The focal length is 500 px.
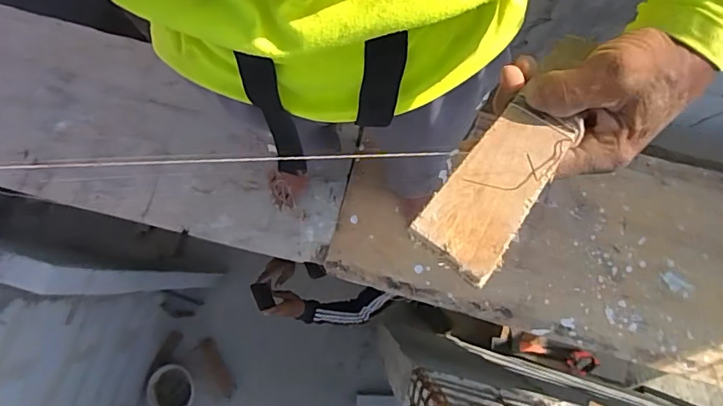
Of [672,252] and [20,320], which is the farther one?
[20,320]

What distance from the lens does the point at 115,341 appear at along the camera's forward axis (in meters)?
2.336

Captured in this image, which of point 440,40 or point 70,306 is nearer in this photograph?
point 440,40

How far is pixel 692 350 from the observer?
1.187m

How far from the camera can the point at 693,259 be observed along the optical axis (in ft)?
3.943

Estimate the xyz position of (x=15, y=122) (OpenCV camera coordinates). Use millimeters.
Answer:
(-854, -201, 1244)

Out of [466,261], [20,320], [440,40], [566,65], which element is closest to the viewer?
[466,261]

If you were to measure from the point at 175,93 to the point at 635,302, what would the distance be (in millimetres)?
1227

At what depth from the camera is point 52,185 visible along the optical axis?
3.850 feet

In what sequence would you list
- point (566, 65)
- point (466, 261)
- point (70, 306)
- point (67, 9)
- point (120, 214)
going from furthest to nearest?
point (67, 9), point (70, 306), point (120, 214), point (566, 65), point (466, 261)

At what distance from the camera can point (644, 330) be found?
1.193 meters

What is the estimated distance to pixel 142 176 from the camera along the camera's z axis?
122.3 cm

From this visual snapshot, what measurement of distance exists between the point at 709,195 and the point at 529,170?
1.270 m

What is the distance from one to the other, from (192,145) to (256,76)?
93.5cm

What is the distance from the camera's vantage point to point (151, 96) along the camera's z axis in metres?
1.253

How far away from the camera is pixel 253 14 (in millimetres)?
304

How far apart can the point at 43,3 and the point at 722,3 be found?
247.2 cm

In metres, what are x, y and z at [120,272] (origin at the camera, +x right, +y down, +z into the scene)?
(-0.809, 0.230, 1.738)

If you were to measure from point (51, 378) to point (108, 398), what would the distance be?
571 mm

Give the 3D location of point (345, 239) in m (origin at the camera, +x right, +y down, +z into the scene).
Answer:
(-0.037, 0.085, 1.221)

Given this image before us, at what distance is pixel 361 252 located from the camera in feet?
4.014

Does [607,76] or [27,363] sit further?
[27,363]

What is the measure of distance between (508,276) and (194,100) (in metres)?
0.889
